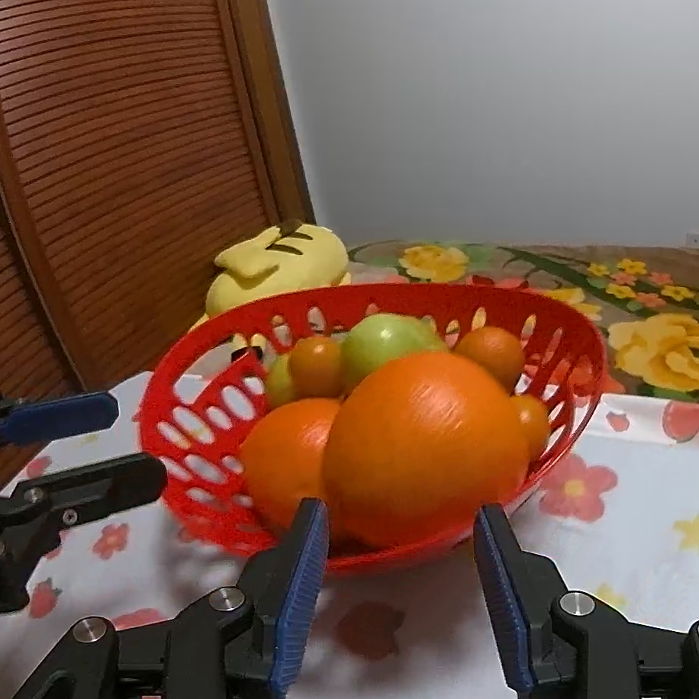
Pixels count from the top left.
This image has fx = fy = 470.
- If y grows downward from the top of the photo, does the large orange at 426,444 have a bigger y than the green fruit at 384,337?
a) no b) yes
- b
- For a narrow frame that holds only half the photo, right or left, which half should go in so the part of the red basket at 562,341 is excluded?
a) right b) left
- b
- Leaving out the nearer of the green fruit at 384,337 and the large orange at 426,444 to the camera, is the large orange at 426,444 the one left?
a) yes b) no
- b
